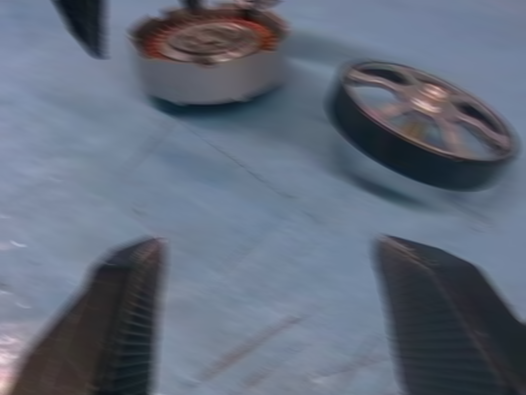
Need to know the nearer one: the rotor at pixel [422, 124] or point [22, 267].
point [22, 267]

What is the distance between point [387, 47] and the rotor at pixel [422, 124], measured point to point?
14.1 cm

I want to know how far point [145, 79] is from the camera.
27.0 cm

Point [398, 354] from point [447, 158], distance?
11.9 cm

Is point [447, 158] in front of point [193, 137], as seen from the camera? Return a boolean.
true

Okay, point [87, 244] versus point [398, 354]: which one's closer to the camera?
point [398, 354]

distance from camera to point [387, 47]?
33.6 cm

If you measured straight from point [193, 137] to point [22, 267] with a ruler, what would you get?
11.0 cm

